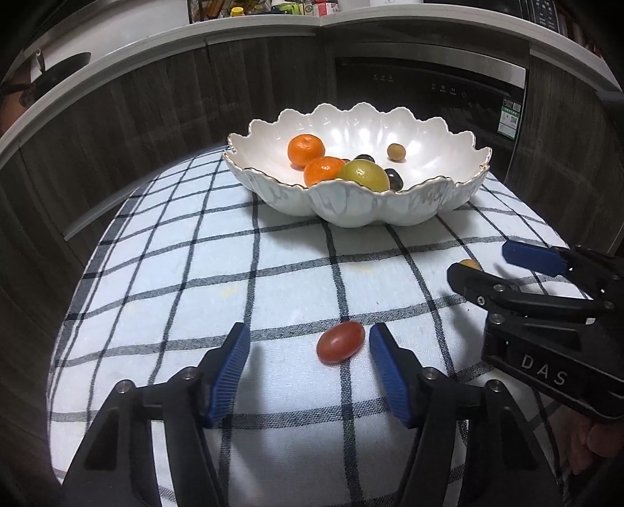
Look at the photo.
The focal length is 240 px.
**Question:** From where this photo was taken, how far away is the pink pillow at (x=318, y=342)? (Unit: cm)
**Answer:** pink pillow not found

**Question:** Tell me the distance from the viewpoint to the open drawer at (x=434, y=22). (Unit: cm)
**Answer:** not found

**Question:** Estimate how far from the lens the red cherry tomato at (x=340, y=342) is. (Unit: cm)
**Answer:** 12.1

**Question:** What's the distance from my viewpoint to pixel (x=181, y=273)? (Unit: cm)
**Answer:** 18.3

